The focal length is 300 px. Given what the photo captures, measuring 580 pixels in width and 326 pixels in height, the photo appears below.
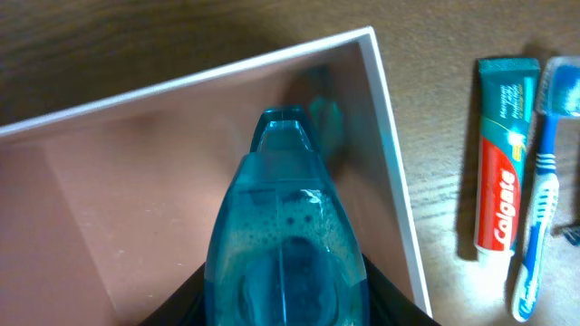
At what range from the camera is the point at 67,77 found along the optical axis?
18.4cm

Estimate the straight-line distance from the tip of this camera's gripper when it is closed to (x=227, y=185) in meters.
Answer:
0.11

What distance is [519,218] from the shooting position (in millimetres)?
210

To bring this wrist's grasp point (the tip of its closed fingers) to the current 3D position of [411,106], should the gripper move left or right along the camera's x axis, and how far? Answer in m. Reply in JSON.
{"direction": "right", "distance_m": 0.080}

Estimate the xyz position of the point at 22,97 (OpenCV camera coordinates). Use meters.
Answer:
(-0.172, -0.043, 0.186)

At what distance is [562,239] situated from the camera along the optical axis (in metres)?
0.21

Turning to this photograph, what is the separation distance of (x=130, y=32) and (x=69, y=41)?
0.04 metres

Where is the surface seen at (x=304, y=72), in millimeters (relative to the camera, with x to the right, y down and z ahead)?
(8, -56, 183)

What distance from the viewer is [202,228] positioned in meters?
0.20

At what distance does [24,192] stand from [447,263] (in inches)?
11.09

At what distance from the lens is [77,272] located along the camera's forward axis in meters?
0.19

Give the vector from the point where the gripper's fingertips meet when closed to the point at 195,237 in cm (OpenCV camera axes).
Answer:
(-6.6, 1.8, 11.0)

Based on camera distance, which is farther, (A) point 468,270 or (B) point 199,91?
(A) point 468,270

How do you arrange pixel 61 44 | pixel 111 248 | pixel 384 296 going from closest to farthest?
pixel 384 296 → pixel 61 44 → pixel 111 248

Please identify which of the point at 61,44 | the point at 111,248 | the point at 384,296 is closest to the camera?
the point at 384,296

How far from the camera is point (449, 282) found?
219mm

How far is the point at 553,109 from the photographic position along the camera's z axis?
184 mm

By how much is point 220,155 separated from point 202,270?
12.0 cm

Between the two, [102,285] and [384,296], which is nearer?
[384,296]

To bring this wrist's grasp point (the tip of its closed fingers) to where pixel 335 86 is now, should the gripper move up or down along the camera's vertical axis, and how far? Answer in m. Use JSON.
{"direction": "up", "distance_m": 0.080}

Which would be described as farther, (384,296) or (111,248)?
(111,248)

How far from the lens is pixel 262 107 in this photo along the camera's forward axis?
18.8cm

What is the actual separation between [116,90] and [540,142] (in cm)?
28.2

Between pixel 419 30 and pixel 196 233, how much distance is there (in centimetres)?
19.9

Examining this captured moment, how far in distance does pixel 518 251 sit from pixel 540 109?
104mm

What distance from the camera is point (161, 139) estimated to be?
0.625ft

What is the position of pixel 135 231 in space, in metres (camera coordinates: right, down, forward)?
(-0.107, 0.047, 0.202)
